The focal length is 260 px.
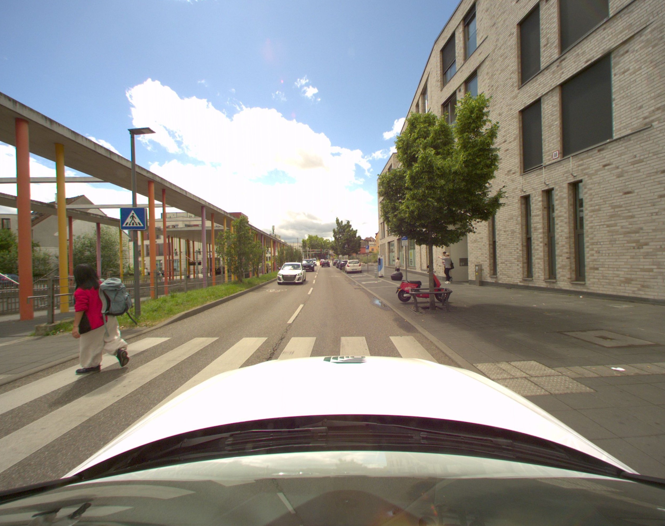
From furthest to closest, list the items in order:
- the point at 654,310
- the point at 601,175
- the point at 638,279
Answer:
the point at 601,175 > the point at 638,279 > the point at 654,310

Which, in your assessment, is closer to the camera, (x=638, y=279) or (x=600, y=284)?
(x=638, y=279)

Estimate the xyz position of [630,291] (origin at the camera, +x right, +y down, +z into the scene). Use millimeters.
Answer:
(8119, 775, 6717)

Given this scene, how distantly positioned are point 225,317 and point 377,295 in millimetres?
6299

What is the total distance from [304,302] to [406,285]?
3.84 metres

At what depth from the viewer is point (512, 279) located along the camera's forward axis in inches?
414

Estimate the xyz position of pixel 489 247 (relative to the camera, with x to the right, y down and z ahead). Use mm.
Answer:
(7321, -700, 11723)

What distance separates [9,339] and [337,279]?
56.6 ft

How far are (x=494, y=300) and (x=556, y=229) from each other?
3404 millimetres

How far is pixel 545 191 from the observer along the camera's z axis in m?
9.08

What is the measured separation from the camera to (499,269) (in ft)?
36.7

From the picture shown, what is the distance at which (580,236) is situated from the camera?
320 inches

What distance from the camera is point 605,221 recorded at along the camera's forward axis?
7.22 m

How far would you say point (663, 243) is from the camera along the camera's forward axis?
6.04 m

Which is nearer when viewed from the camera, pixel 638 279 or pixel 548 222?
pixel 638 279

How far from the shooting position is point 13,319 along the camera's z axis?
29.1 ft

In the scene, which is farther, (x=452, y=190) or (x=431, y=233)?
(x=431, y=233)

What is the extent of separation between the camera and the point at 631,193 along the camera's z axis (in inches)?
260

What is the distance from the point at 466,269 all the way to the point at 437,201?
9.74 metres

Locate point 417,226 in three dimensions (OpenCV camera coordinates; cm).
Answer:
(247, -106, 738)

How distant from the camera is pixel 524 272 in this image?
1001 cm

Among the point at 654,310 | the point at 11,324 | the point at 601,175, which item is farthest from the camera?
the point at 11,324

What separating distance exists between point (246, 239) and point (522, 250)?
1370cm
